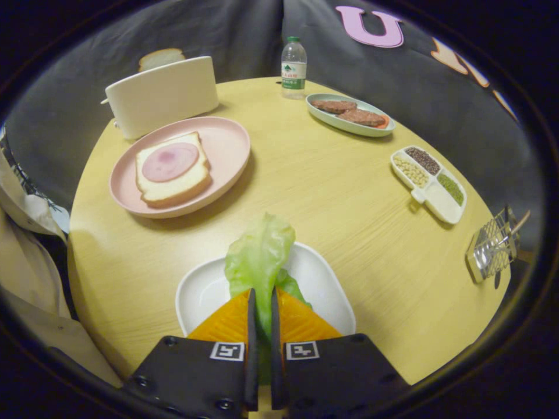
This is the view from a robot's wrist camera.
Q: Guess how far the pink plate near (230, 145) is from the lens. Use centimetres. A rough figure will do. Use a full sentence.
A: The depth of the pink plate near (230, 145) is 25 centimeters.
Q: From where this photo was taken, how far away is the white tray near (323, 285) in centimetres? A rough figure will do. Use a full sentence.
A: The estimated depth of the white tray near (323, 285) from the camera is 17 centimeters.
Q: The cream toaster near (163, 96): less than 42 centimeters from camera?
A: Yes.
Q: What's the camera's distance to the surface at (402, 266) in centimetres? A rough figure will do. Use a full sentence.
A: From the viewpoint of this photo, the surface at (402, 266) is 18 centimeters away.
